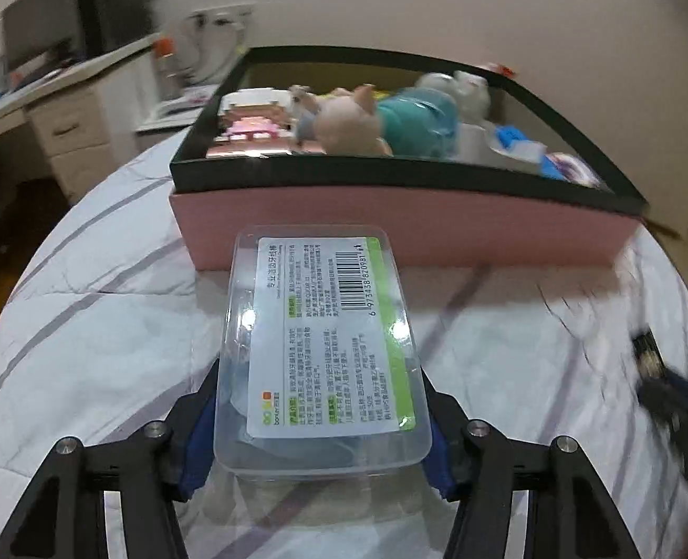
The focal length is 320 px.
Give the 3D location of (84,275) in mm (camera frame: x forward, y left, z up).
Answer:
(130, 136, 2)

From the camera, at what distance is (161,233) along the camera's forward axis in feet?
0.51

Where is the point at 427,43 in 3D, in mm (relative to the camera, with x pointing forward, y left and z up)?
(980, -349, 908)

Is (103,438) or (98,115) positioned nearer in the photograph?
(103,438)

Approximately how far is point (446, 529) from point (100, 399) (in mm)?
138

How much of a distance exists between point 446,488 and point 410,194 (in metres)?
0.10

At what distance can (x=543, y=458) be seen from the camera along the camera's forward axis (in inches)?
2.62

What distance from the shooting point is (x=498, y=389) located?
4.67 inches

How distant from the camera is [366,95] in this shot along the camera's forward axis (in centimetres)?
15.8

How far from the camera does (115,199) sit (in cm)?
17.0

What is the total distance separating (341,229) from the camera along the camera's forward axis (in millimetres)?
120

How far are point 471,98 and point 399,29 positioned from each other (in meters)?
1.04

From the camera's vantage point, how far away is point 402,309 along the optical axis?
0.10 m

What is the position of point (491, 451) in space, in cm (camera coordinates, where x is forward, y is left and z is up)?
(6.8, -3.9, -4.3)

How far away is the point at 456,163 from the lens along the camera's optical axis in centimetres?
11.7

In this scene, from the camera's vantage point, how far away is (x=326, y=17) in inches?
35.39

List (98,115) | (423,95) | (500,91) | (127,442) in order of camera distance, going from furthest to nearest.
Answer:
(98,115)
(500,91)
(423,95)
(127,442)

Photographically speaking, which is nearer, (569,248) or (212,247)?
(212,247)

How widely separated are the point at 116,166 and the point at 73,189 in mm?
234

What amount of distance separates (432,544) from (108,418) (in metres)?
0.13

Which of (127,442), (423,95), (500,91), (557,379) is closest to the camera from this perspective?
(127,442)

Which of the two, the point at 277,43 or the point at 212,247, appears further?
the point at 277,43
